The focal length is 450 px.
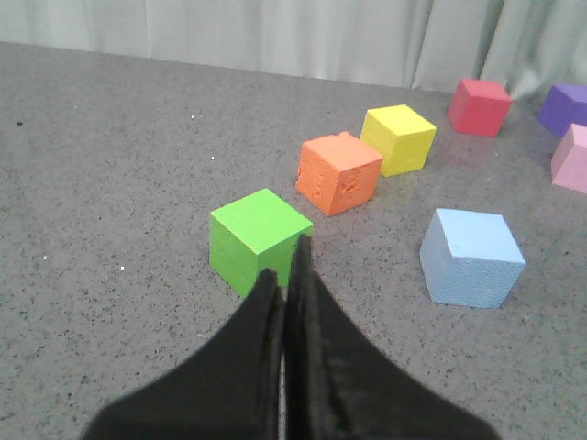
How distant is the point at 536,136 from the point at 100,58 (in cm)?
68.0

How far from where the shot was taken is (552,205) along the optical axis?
533mm

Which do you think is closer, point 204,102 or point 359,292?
point 359,292

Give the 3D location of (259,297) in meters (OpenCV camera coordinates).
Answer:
(-0.008, 0.024, 0.108)

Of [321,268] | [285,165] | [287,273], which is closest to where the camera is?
[287,273]

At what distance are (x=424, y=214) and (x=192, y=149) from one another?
0.914 feet

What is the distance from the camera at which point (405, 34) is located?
0.716m

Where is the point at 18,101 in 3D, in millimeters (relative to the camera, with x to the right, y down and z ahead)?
(-354, -126, 583)

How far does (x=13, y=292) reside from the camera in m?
0.353

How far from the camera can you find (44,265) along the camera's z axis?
37.7 centimetres

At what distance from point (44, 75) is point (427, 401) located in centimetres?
72.5

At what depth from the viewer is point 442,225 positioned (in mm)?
386

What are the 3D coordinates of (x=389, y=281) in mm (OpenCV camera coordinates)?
(86, 74, 407)

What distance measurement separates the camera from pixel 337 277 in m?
0.404

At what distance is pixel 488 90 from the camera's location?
63.9 centimetres

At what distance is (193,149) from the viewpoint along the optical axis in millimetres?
539

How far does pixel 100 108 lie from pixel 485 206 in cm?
49.4

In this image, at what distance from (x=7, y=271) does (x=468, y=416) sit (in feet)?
1.314

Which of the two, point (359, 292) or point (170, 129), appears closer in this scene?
point (359, 292)

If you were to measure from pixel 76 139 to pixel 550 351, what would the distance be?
526mm

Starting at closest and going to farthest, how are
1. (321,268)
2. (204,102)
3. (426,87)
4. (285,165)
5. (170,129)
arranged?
1. (321,268)
2. (285,165)
3. (170,129)
4. (204,102)
5. (426,87)

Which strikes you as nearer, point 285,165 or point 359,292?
point 359,292

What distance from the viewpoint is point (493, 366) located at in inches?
13.77
